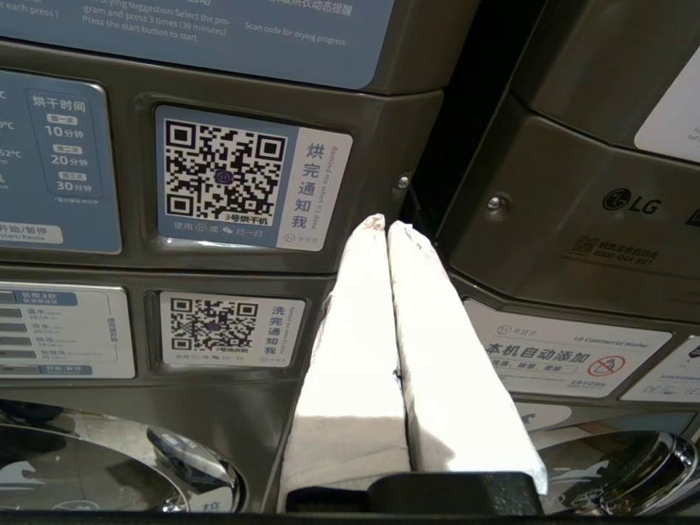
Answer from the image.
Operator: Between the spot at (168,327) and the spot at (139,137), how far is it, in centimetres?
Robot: around 15.8 centimeters
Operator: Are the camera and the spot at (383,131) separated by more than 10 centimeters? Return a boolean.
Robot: true
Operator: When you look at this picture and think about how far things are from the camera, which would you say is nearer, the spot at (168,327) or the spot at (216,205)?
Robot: the spot at (216,205)
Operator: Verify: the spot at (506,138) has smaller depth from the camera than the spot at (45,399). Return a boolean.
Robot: true
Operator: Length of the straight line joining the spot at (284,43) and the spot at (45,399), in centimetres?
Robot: around 33.6 centimeters
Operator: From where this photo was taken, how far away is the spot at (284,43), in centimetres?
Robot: around 21.4 centimeters
